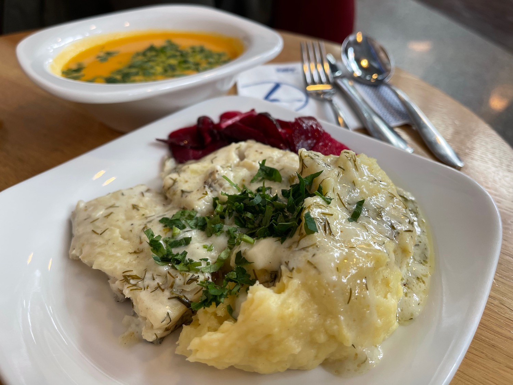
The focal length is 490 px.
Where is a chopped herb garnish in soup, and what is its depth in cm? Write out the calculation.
Position in the image: (151, 58)
Opposite edges: (60, 70), (240, 47)
Span in pixels = sqrt((240 - 60)**2 + (70 - 47)**2) = 181 px
True span ~ 13.7 cm
Distance = focal length * true span / span in pixels = 490 * 13.7 / 181 = 37.1 cm
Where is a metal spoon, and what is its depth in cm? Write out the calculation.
Position in the image: (381, 72)
Opposite edges: (346, 37), (459, 168)
Span in pixels = sqrt((459 - 346)**2 + (168 - 37)**2) = 173 px
True span ~ 13.7 cm
Distance = focal length * true span / span in pixels = 490 * 13.7 / 173 = 38.8 cm
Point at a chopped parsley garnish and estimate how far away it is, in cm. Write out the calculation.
Position in the image: (246, 229)
Opposite edges: (174, 267), (321, 172)
Span in pixels = sqrt((321 - 174)**2 + (267 - 172)**2) = 175 px
True span ~ 8.5 cm
Distance = focal length * true span / span in pixels = 490 * 8.5 / 175 = 23.8 cm
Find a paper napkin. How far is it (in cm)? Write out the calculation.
Position in the image: (298, 100)
Opposite edges: (237, 79), (406, 114)
Span in pixels = sqrt((406 - 237)**2 + (114 - 79)**2) = 173 px
True span ~ 13.1 cm
Distance = focal length * true span / span in pixels = 490 * 13.1 / 173 = 37.1 cm
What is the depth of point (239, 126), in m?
0.30
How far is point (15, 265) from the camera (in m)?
0.24
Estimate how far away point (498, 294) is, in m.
0.25
